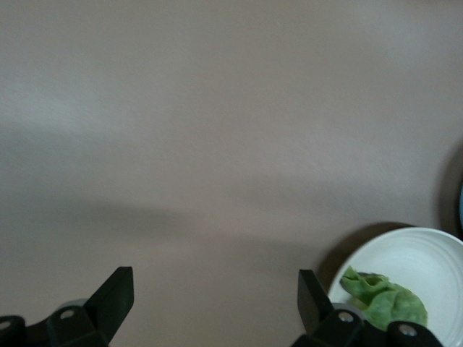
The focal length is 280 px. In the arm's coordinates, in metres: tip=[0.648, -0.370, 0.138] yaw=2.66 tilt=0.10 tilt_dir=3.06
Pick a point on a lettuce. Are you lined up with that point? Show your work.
Lettuce: pixel (383, 301)
Where the gripper would land: (212, 228)
Offset right in the image ≈ 0.187 m
Offset up in the image ≈ -0.085 m
Image right, in the arm's axes = (cos(yaw), sin(yaw)) = (cos(2.66), sin(2.66)) = (-0.886, 0.463)
Image up, in the arm's axes = (-sin(yaw), cos(yaw)) = (-0.463, -0.886)
Move = offset right × image right + offset up × image up = 0.187 × (-0.886, 0.463) + (-0.085) × (-0.463, -0.886) = (-0.126, 0.162) m
New position = tip + move = (0.648, -0.370) + (-0.126, 0.162) = (0.522, -0.208) m
Distance to move = √((-0.126)² + 0.162²) = 0.205 m
Lined up (within 0.02 m)? 0.205 ≥ 0.02, so no
